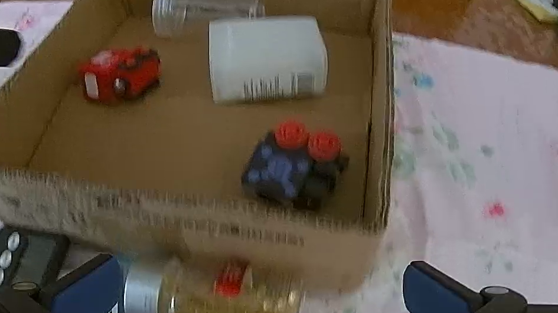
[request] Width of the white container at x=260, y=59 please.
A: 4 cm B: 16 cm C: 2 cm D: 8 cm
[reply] D
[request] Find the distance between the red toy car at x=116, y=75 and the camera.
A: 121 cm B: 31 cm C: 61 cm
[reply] B
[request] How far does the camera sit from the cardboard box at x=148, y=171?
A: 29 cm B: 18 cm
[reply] A
